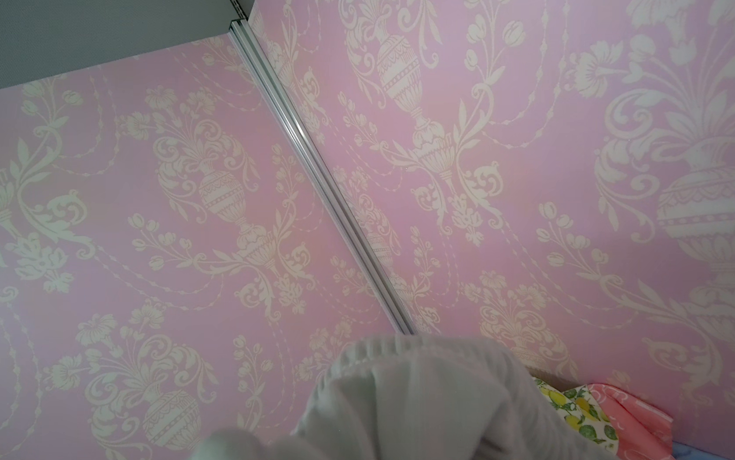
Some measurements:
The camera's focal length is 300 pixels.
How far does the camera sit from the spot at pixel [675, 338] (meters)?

roughly 0.357 m

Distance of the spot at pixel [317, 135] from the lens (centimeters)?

roughly 67.7 cm

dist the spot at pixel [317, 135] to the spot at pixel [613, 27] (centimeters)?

roughly 53.1 cm

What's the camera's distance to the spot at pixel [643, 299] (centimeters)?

roughly 36.1 cm

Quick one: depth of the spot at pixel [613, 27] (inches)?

roughly 10.4 in

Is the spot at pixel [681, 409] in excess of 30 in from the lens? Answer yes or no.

no

